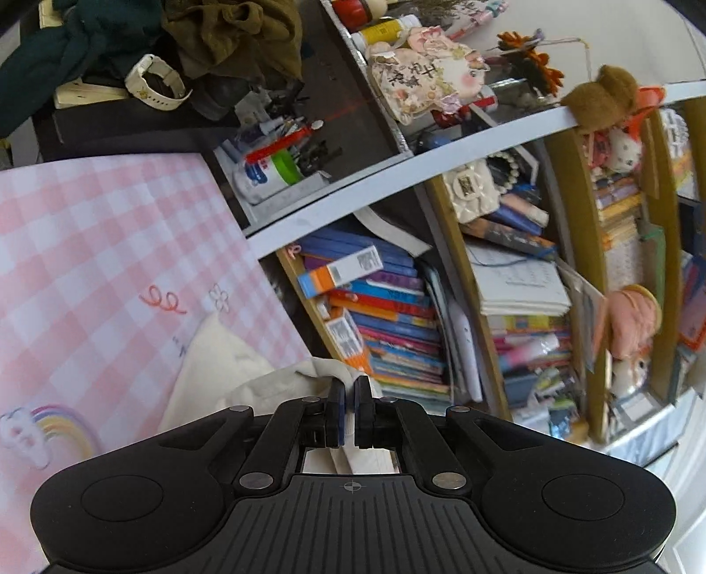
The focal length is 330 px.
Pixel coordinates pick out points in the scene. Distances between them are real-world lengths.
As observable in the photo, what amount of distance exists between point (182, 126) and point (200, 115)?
4.5cm

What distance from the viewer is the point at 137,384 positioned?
0.22 metres

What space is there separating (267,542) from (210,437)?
0.04 metres

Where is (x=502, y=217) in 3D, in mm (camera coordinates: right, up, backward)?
(278, 163, -558)

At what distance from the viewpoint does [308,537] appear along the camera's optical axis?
0.04 meters

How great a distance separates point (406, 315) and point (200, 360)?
448 mm

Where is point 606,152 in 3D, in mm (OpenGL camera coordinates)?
(474, 285, -434)

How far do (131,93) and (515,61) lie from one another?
0.72 meters

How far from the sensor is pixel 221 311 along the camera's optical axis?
376 mm

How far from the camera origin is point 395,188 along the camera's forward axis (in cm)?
47.9

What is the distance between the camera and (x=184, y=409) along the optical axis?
0.842ft

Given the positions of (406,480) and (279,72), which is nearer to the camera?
(406,480)

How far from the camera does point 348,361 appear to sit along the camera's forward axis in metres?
0.64

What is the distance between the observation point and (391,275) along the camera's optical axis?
0.63 meters

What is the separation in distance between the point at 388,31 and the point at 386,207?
32.4 centimetres

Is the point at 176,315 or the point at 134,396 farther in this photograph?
the point at 176,315

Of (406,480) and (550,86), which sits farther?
(550,86)

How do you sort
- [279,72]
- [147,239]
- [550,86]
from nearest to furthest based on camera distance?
[147,239], [279,72], [550,86]

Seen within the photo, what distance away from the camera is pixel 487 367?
0.66 m

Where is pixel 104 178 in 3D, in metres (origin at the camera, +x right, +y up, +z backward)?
(-0.244, 0.123, -0.236)

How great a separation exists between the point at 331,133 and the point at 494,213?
37.3 centimetres

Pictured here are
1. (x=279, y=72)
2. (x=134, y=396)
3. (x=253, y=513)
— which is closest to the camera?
(x=253, y=513)

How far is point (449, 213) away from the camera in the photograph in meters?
0.51
